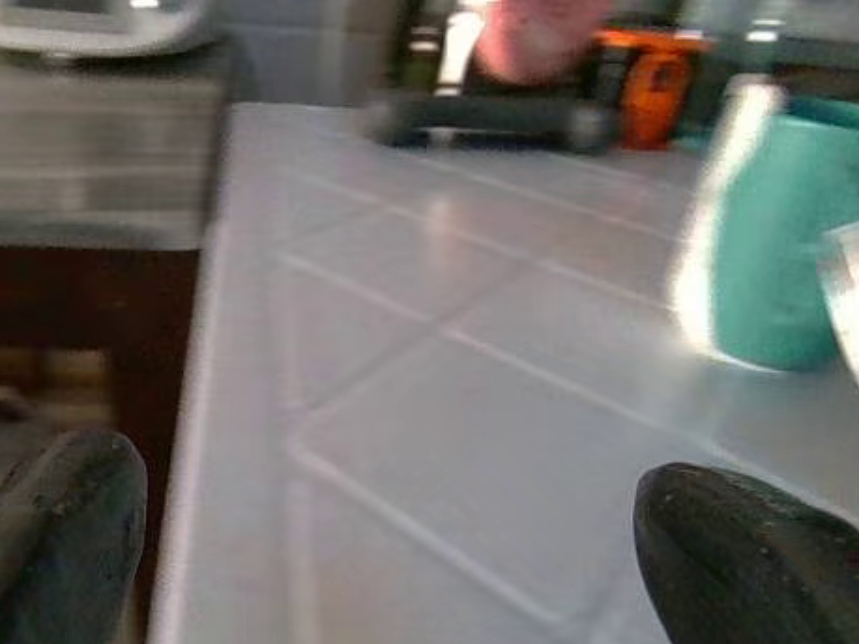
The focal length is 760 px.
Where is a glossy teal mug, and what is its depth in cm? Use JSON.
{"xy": [816, 167], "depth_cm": 25.6}
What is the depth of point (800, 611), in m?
0.069
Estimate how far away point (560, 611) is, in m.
0.184
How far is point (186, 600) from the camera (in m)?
0.180
